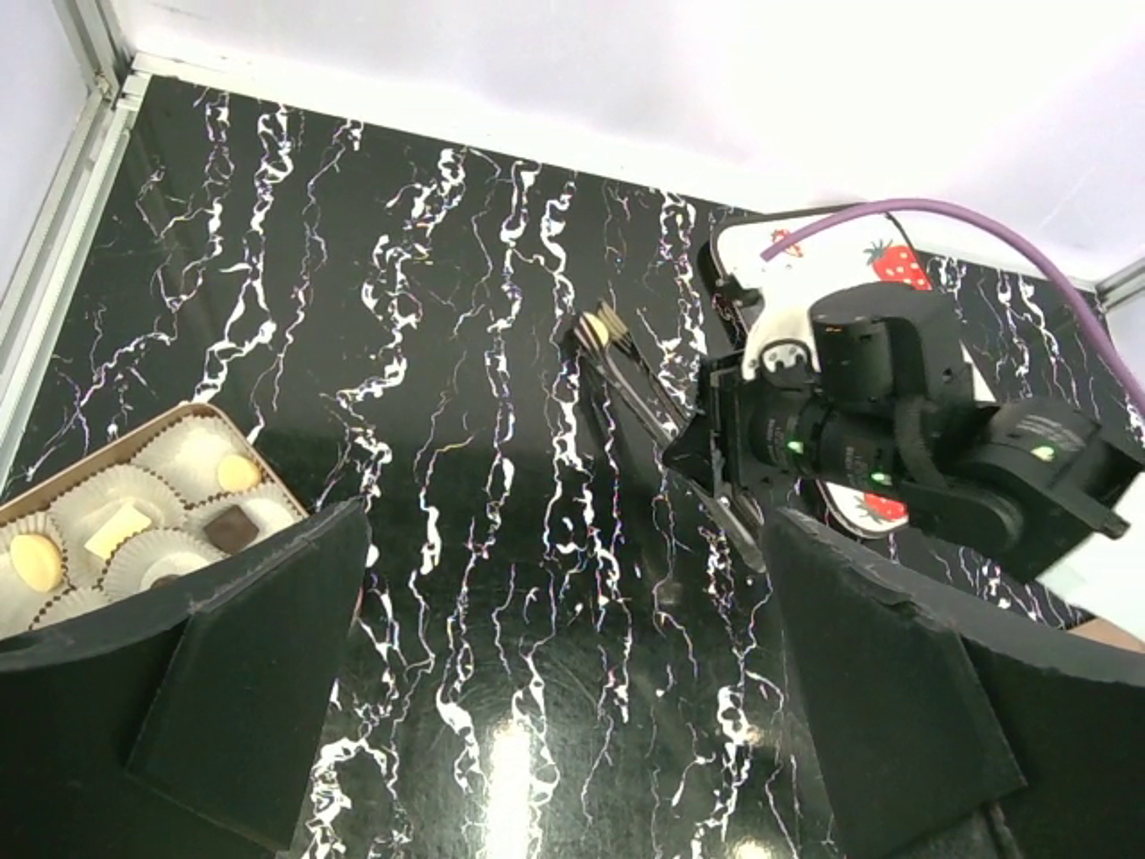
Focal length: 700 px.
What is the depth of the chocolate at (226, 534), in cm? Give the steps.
Actual size: about 2.7 cm
Opposite edges: (215, 546), (245, 516)
Apparent size = sqrt((245 - 215)^2 + (546 - 516)^2) = 42 px
Depth = focal length * actual size / apparent size = 700 * 2.7 / 42 = 45.0 cm
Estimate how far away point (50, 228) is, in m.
0.55
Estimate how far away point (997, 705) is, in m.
0.07
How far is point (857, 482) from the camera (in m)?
0.40
